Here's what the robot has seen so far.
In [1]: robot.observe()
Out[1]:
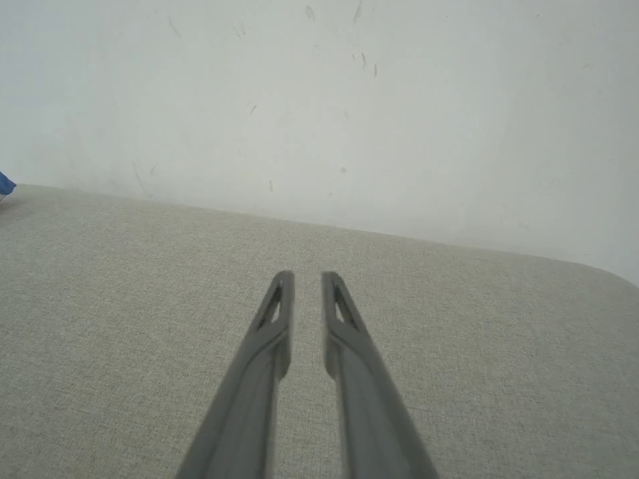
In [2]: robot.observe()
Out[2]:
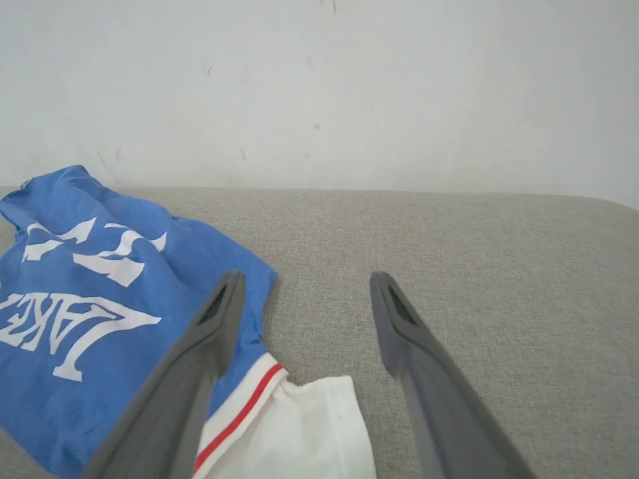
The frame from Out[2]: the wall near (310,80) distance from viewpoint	47.4 centimetres
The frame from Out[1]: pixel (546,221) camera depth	56.0 centimetres
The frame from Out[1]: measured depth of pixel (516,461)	22.1 centimetres
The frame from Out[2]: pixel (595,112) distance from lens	46.8 centimetres
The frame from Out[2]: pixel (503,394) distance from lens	21.0 centimetres
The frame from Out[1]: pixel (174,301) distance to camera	30.0 centimetres
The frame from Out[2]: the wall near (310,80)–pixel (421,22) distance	16.1 centimetres
